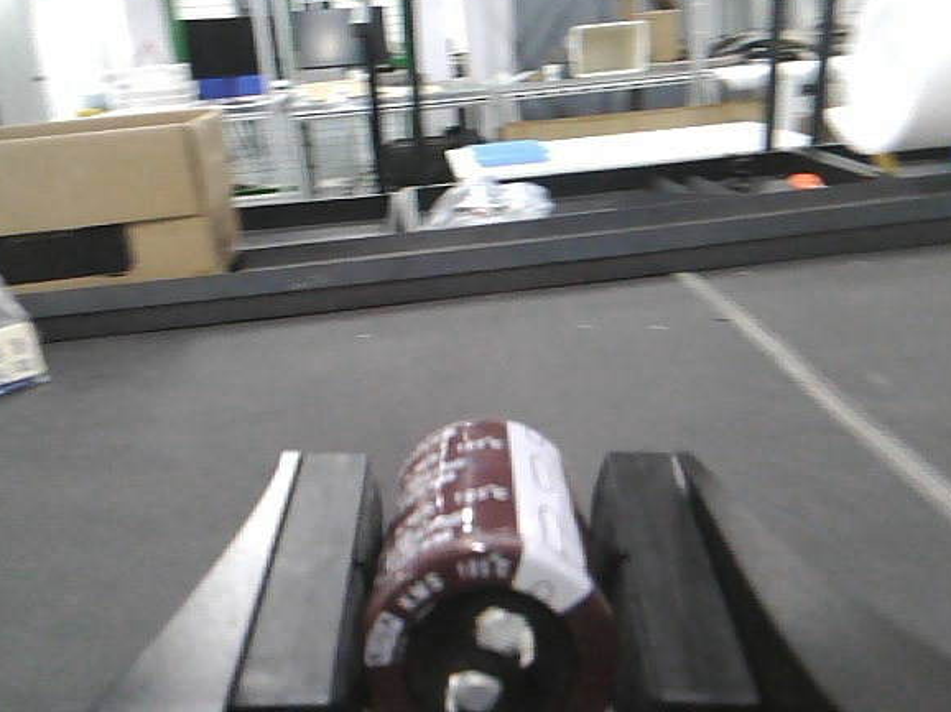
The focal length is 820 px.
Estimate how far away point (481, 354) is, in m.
1.001
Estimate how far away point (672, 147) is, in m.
2.433
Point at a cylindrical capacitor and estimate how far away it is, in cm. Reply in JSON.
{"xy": [487, 620], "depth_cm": 9.3}
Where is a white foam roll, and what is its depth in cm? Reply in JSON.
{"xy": [930, 69], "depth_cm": 150.8}
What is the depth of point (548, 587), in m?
0.092
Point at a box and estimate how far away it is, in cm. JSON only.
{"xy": [107, 198], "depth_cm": 110.5}
